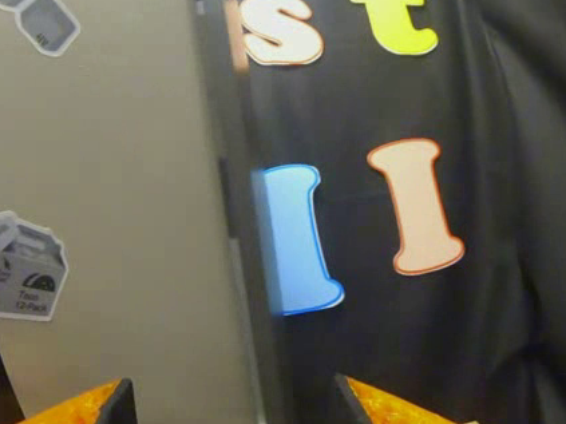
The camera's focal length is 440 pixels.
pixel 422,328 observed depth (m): 0.84
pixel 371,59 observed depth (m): 0.90
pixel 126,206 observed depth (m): 0.25
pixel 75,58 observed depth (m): 0.24
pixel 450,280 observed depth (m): 0.86
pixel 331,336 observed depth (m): 0.79
